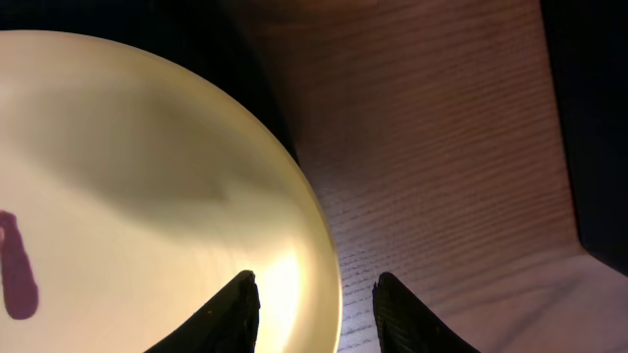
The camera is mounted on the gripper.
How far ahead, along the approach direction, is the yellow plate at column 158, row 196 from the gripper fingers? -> ~0.035 m
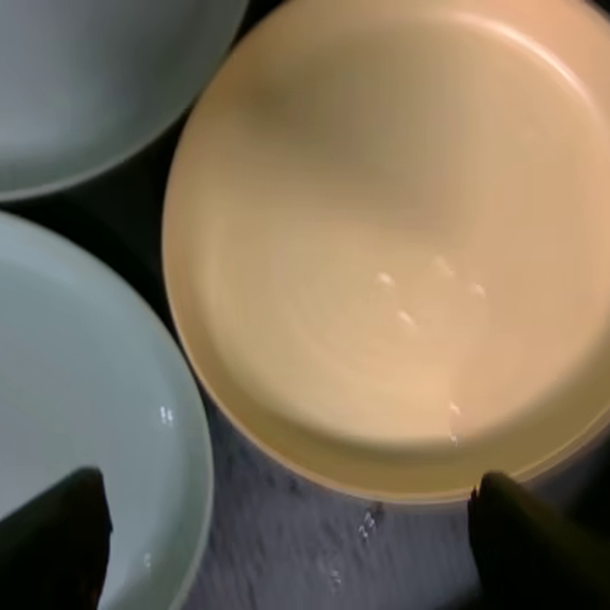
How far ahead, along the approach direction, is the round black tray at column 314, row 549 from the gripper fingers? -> ~0.085 m
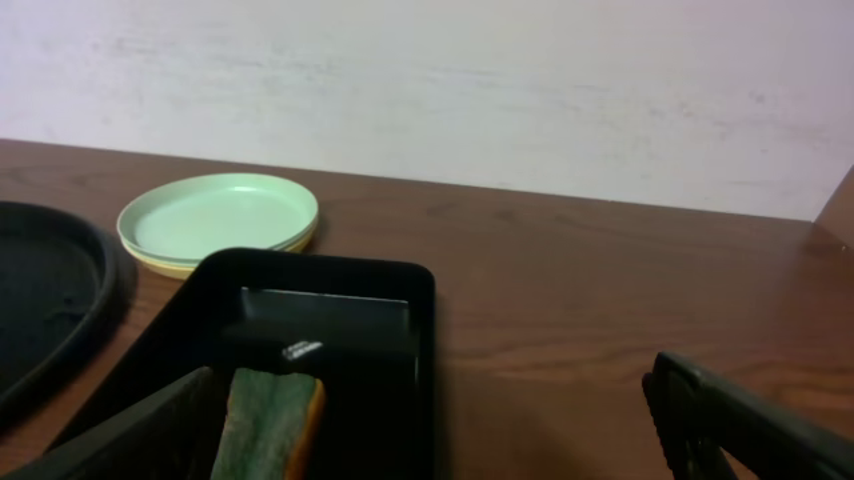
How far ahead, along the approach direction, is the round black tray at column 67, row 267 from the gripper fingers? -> ~0.253 m
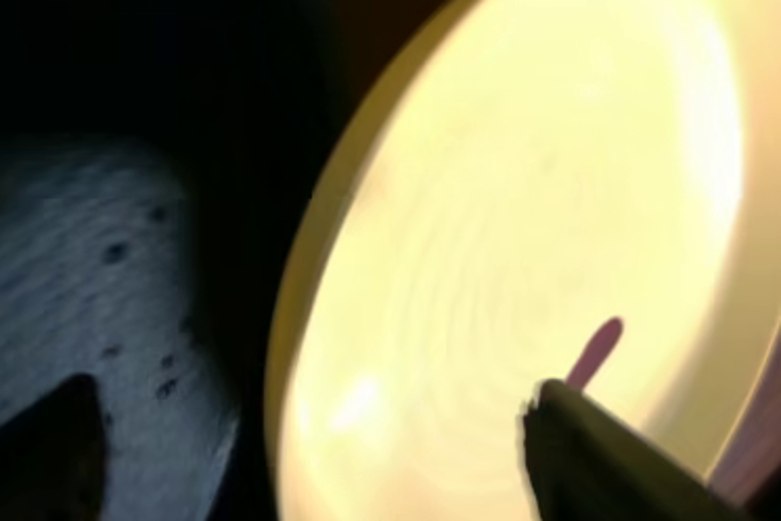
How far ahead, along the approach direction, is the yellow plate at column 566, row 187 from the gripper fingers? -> ~0.086 m
